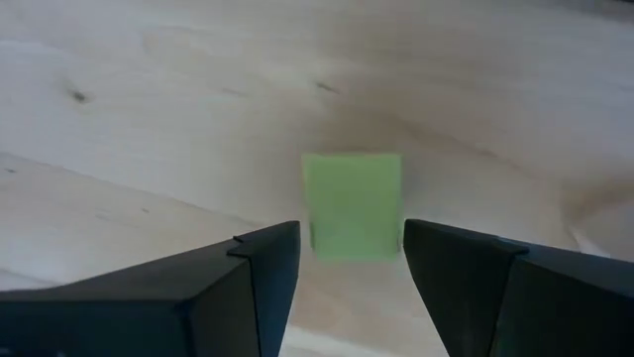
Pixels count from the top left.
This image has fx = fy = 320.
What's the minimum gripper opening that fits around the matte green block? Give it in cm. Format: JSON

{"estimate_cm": 3.2}

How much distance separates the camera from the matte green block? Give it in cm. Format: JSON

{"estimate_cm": 10.8}

